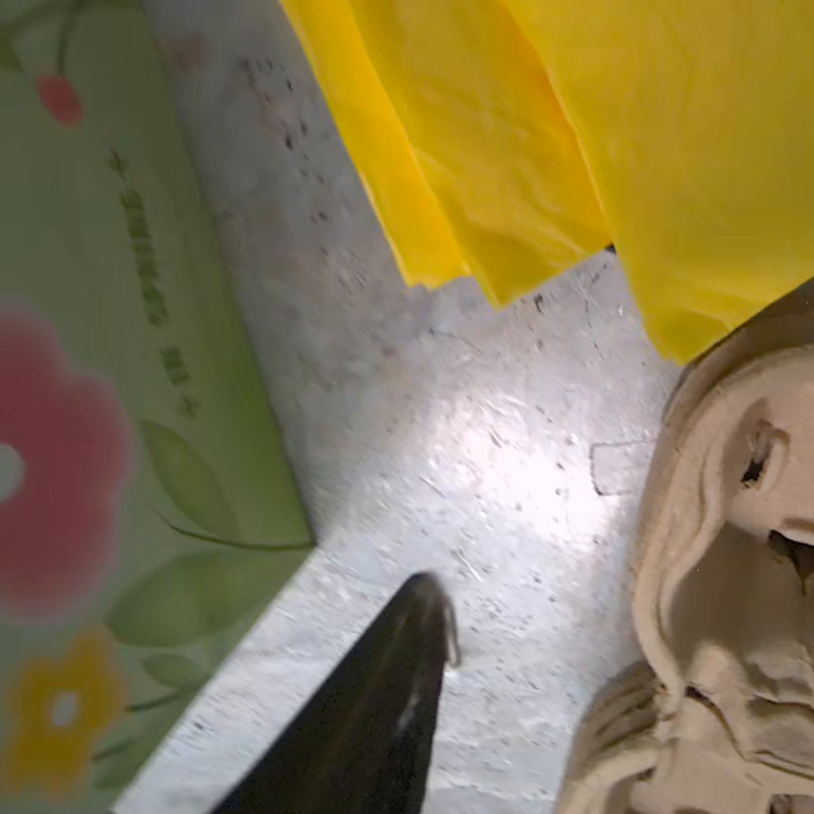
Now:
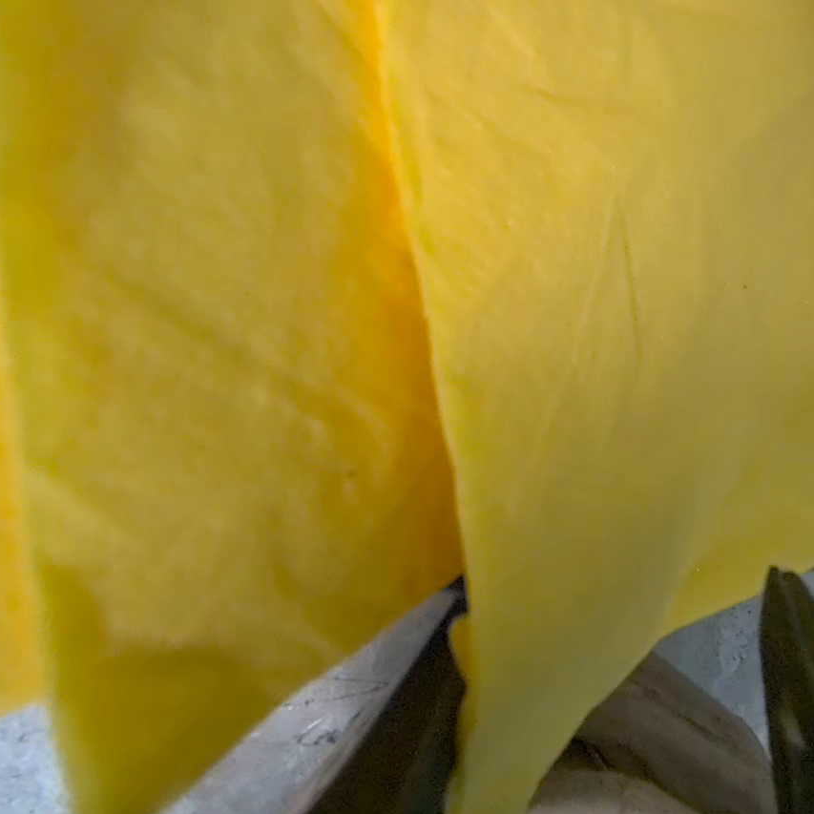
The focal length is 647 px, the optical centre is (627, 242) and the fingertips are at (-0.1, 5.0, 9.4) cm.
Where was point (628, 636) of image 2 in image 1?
[780, 258]
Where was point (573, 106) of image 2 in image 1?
out of view
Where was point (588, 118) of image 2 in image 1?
out of view
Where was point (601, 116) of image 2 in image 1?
out of view
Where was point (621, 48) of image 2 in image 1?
out of view
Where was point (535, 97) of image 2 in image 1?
out of view
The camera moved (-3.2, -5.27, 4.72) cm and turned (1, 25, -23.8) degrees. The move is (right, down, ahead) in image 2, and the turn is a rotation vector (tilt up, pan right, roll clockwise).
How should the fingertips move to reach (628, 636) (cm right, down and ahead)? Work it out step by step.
In image 1: (780, 258)
Lens distortion: small
Corrected for the turn = (780, 258) rotated by (-1, -25, 23.8) degrees = (479, 271)
Disparity in y = 271 - 636 = -365 px
Pixels from centre = 271 - 242 = 29 px
Depth = (focal length * move down - pixels from centre * move ahead) / disparity = (647 * (-5.27) - 29 * 4.72) / (-365) = (-3409.69 - 136.88) / (-365) = -3546.57 / (-365) = 9.7 cm
Right of the camera ~ 0.0 cm
Down from the camera ~ 5.6 cm
From the fingertips = (right, down, depth) - fingertips = (0.0, 5.6, 9.7) - (-0.1, 5.0, 9.4) = (0.1, 0.6, 0.3) cm
Between the fingers? yes
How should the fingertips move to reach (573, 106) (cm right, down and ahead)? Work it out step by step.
In image 1: out of view, so can't triangulate
Depth by eye ~ 7.8 cm
Right of the camera = (x - centre x) * depth / focal length = (573 - 627) * 7.8 / 647 = -0.7 cm
Down from the camera = (y - centre y) * depth / focal length = (106 - 242) * 7.8 / 647 = -1.6 cm
From the fingertips = (right, down, depth) - fingertips = (-0.7, -1.6, 7.8) - (-0.1, 5.0, 9.4) = (-0.6, -6.6, -1.6) cm
Between the fingers? no
